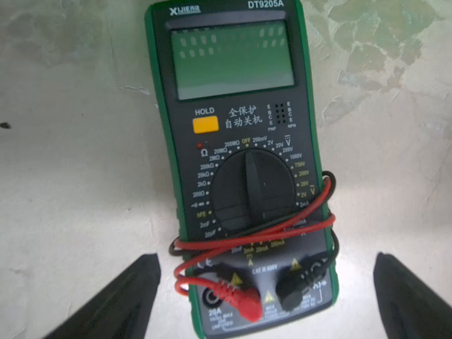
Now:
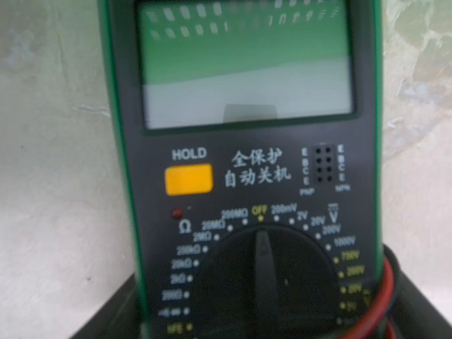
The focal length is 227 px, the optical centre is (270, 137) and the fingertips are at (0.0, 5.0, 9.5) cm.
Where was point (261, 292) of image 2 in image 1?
[250, 187]
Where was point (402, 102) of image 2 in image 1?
[340, 86]
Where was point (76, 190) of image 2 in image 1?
[122, 144]
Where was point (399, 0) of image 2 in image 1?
[336, 22]
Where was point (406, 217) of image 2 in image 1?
[345, 161]
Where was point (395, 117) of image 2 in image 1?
[336, 95]
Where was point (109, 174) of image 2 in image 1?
[145, 133]
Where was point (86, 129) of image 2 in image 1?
[130, 101]
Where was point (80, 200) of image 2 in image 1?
[125, 151]
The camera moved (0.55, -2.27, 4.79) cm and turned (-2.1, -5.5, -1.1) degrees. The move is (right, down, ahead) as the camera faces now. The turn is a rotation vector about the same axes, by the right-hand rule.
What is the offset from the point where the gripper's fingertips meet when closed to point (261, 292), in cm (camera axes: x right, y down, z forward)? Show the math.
In image 1: (250, 187)
Lens distortion: small
Corrected for the turn = (250, 187) rotated by (2.1, 5.5, 1.1) degrees = (271, 178)
Shift in y = 178 - 292 = -114 px
Pixels from centre = 178 - 137 = 41 px
Depth = (focal length * move down - pixels from centre * move ahead) / shift = (227 * (-2.27) - 41 * 4.79) / (-114) = (-515.29 - 196.39) / (-114) = -711.68 / (-114) = 6.2 cm
Right of the camera ≈ -0.2 cm
Down from the camera ≈ 4.0 cm
From the fingertips = (right, down, depth) - fingertips = (-0.2, 4.0, 6.2) - (0.0, 5.0, 9.5) = (-0.2, -1.0, -3.3) cm
Between the fingers? no
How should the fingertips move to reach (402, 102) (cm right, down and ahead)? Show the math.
In image 1: (340, 86)
Lens distortion: small
Corrected for the turn = (340, 86) rotated by (2.1, 5.5, 1.1) degrees = (367, 77)
Shift in x = 367 - 402 = -35 px
Pixels from centre = 367 - 270 = 97 px
Depth = (focal length * move right - pixels from centre * move ahead) / shift = (227 * 0.55 - 97 * 4.79) / (-35) = (124.85 - 464.63) / (-35) = -339.78 / (-35) = 9.7 cm
Right of the camera = (x - centre x) * depth / focal length = (402 - 270) * 9.7 / 227 = 5.6 cm
Down from the camera = (y - centre y) * depth / focal length = (102 - 137) * 9.7 / 227 = -1.5 cm
From the fingertips = (right, down, depth) - fingertips = (5.6, -1.5, 9.7) - (0.0, 5.0, 9.5) = (5.6, -6.5, 0.2) cm
Between the fingers? no
